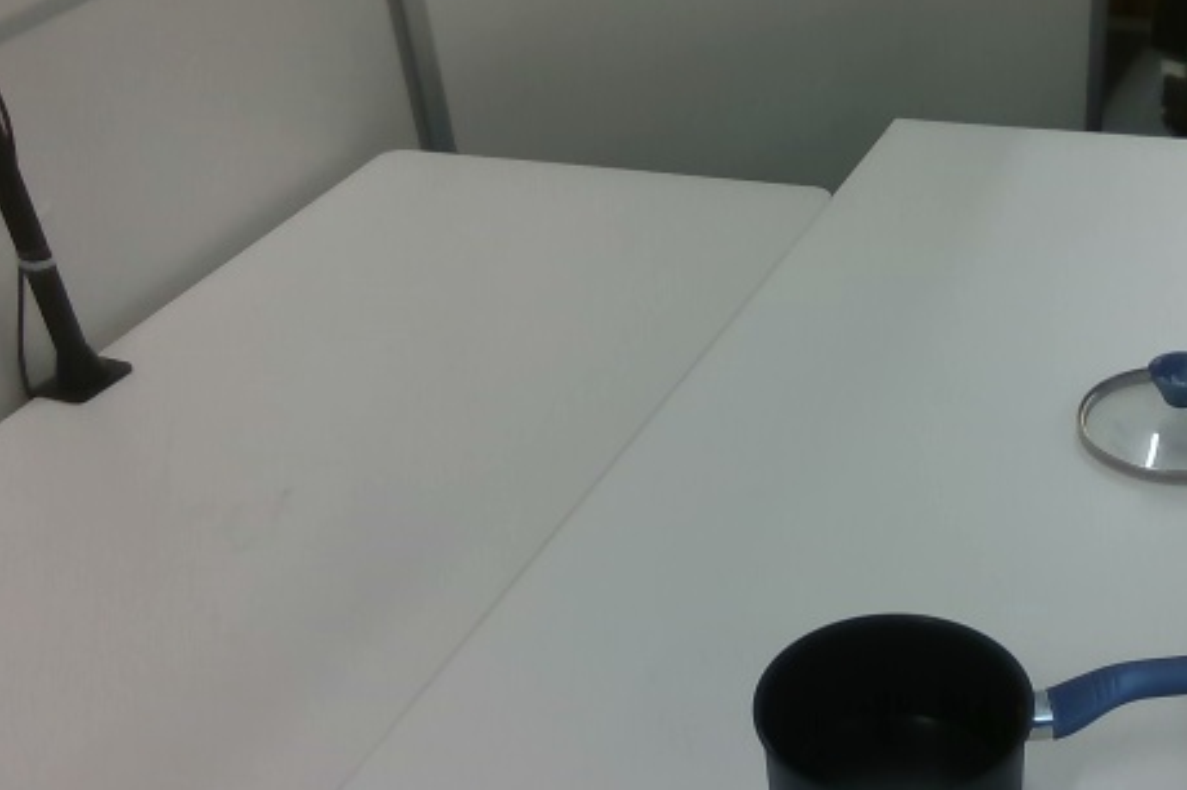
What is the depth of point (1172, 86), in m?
1.05
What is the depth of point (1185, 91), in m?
1.06
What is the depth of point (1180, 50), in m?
1.02
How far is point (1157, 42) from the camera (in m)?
1.03
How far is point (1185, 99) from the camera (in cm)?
106.1
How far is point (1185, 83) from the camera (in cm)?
105.1
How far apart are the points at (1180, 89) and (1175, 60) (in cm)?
1.9
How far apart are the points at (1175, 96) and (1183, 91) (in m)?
0.006
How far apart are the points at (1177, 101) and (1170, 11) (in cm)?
6.7
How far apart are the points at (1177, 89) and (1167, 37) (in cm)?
4.2
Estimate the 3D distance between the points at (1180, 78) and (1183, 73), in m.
0.004
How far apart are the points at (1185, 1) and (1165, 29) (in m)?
0.03
